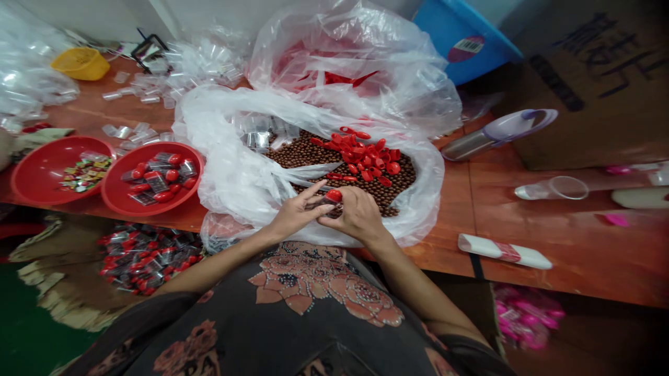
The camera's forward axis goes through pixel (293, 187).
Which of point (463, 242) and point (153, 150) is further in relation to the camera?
point (153, 150)

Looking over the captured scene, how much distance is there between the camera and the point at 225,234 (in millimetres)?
384

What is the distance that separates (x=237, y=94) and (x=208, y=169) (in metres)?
0.252

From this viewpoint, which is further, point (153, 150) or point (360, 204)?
point (153, 150)

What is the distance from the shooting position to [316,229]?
1.142 ft

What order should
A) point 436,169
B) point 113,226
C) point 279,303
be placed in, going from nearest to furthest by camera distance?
point 279,303
point 436,169
point 113,226

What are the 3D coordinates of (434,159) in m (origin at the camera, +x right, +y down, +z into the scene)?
(0.304, -0.080, 0.353)

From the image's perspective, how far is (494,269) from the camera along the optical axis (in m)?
0.372

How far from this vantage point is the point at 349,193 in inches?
11.10

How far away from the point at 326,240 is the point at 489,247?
366mm

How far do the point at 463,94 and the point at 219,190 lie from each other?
779 mm

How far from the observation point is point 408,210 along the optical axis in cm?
38.4

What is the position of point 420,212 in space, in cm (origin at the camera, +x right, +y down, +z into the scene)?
(28.0, 7.1, 35.9)

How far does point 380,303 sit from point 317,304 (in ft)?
0.222

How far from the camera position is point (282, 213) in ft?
0.907

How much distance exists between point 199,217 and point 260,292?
0.337 metres

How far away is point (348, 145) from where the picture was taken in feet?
1.312

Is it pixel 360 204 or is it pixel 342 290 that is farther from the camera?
pixel 360 204

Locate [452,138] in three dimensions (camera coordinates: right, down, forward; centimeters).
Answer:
(46.7, -19.0, 47.9)

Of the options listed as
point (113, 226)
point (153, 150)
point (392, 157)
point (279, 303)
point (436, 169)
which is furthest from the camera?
point (113, 226)

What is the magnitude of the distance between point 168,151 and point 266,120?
0.981 feet

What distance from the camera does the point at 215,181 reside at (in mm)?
329

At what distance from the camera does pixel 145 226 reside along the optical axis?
62.0cm
